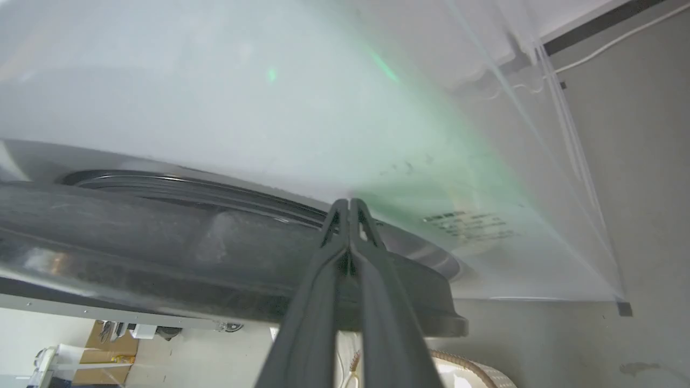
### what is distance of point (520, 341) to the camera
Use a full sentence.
From the viewpoint of this photo, point (520, 341) is 47cm away.

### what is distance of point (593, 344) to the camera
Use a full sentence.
From the viewpoint of this photo, point (593, 344) is 39cm away.

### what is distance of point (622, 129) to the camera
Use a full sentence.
From the viewpoint of this photo, point (622, 129) is 46cm away.

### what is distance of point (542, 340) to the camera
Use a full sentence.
From the viewpoint of this photo, point (542, 340) is 44cm away.

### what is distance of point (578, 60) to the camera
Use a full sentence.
From the viewpoint of this photo, point (578, 60) is 56cm away.

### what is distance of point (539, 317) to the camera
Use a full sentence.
From the viewpoint of this photo, point (539, 317) is 46cm away.

